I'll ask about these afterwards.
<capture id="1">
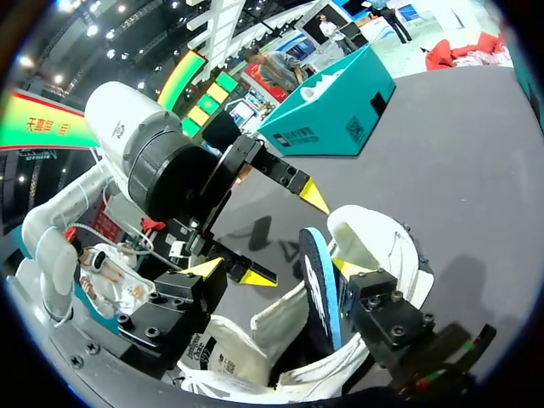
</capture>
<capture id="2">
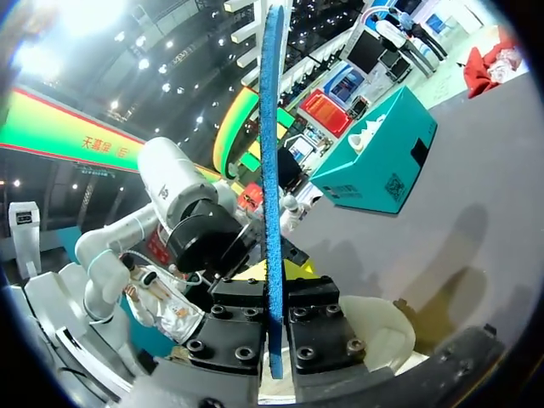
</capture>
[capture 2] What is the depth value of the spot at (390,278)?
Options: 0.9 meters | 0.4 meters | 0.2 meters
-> 0.2 meters
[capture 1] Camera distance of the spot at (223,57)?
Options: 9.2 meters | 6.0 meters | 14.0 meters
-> 6.0 meters
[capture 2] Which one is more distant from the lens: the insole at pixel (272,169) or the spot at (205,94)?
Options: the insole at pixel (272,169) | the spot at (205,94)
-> the spot at (205,94)
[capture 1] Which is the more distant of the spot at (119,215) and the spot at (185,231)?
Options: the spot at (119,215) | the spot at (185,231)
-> the spot at (119,215)
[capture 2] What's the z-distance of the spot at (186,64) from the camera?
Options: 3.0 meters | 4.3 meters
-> 4.3 meters
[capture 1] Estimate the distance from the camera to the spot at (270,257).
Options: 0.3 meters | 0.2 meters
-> 0.3 meters
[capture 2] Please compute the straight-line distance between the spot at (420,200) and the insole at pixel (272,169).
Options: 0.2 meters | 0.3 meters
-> 0.3 meters
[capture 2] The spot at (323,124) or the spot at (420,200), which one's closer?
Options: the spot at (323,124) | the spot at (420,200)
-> the spot at (420,200)
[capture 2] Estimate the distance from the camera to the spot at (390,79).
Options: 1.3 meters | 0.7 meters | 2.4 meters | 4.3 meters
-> 4.3 meters
